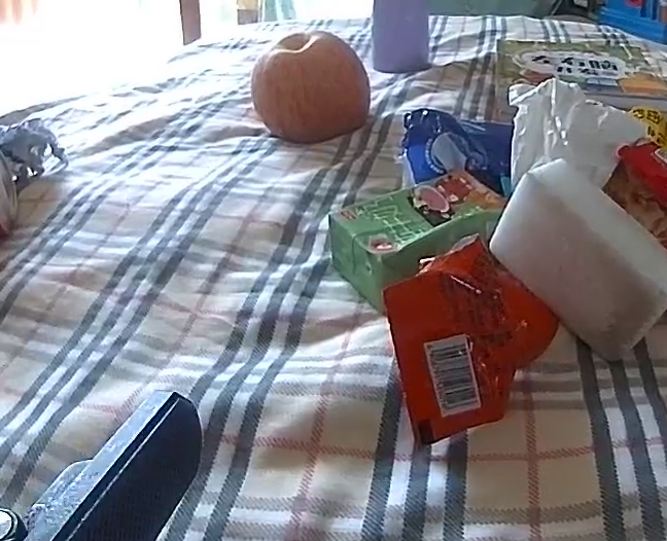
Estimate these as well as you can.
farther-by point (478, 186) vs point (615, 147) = 6.0 cm
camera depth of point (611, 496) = 19.2 cm
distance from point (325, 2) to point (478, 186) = 188.7 cm
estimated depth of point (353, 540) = 19.5 cm
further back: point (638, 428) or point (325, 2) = point (325, 2)
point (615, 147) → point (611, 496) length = 16.1 cm
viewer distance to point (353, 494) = 21.2 cm
